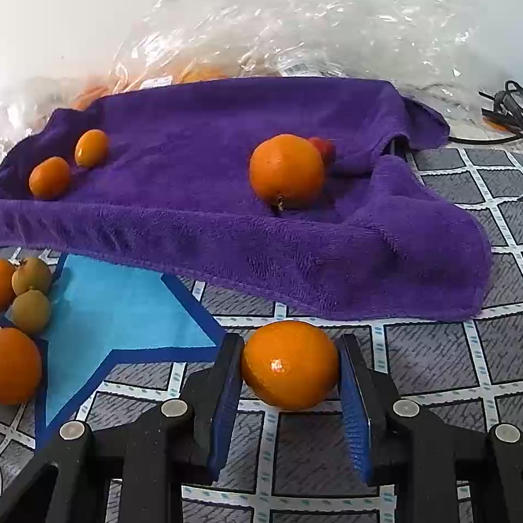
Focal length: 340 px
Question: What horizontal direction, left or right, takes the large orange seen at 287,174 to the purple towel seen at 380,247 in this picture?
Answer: right

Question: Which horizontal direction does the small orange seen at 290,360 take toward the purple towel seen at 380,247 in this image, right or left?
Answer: right

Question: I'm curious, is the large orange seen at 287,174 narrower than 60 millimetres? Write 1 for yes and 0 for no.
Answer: 1

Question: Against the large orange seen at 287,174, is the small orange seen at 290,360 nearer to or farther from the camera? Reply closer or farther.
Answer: closer

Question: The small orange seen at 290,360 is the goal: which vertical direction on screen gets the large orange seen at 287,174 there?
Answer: down

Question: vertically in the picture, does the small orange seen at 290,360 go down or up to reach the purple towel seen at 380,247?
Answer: up

